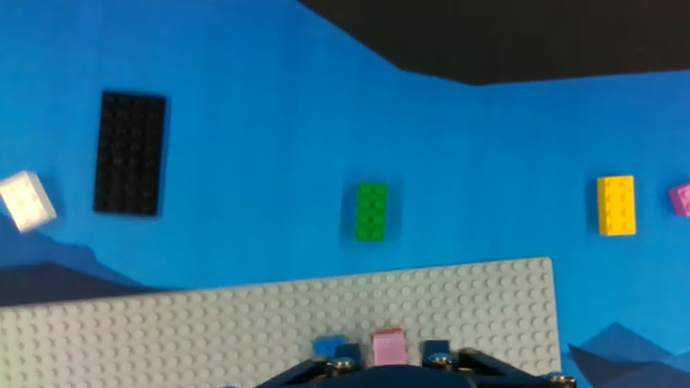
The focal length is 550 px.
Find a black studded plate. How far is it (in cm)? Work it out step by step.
Pixel: (131, 112)
Edge pixels: (125, 212), (134, 95)
Size in the image = sqrt((134 - 125)^2 + (212 - 95)^2) = 117 px
Actual size ≈ 6.2 cm
Depth = focal length * actual size / size in the image = 550 * 6.2 / 117 = 29.1 cm
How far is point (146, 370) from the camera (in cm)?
30.0
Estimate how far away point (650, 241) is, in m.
0.322
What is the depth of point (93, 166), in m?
0.297
